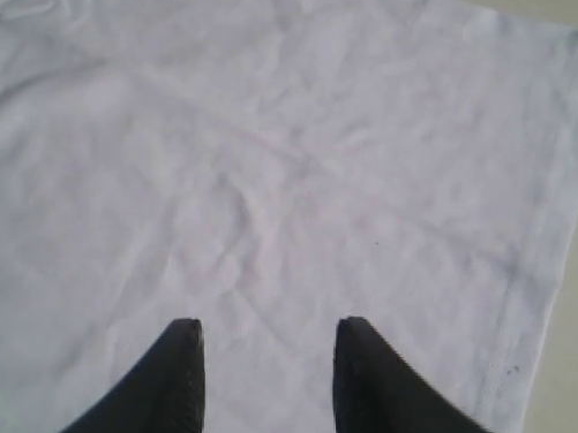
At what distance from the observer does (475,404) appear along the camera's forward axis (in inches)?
10.15

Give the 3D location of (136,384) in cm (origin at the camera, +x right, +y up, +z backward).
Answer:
(-2.4, -2.6, -8.8)

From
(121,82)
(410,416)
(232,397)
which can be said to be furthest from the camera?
(121,82)

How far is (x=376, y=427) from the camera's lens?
8.7 cm

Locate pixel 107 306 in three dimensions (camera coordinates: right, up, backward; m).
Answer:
(-0.085, -0.043, -0.266)

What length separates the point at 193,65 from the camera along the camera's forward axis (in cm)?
30.0

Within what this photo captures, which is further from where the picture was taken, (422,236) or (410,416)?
(422,236)

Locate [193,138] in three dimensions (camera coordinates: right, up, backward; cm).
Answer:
(-4.9, 4.0, -28.9)

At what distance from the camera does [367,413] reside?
0.09 m

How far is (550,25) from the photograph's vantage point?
1.008ft

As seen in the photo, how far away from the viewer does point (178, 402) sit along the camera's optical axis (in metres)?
0.09

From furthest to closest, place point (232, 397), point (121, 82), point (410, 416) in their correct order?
1. point (121, 82)
2. point (232, 397)
3. point (410, 416)

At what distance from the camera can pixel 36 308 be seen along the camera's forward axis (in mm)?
265

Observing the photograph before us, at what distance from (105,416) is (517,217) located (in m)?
0.24

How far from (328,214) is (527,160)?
103mm

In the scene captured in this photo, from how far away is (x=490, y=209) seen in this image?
281mm

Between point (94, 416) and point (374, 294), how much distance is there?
0.661ft

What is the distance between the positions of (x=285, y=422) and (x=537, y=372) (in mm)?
114

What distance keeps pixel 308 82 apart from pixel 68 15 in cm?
13.7

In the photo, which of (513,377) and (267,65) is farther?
(267,65)

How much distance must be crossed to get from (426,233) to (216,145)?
0.11 meters

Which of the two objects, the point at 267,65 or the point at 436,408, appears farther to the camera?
the point at 267,65

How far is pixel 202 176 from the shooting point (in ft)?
0.93
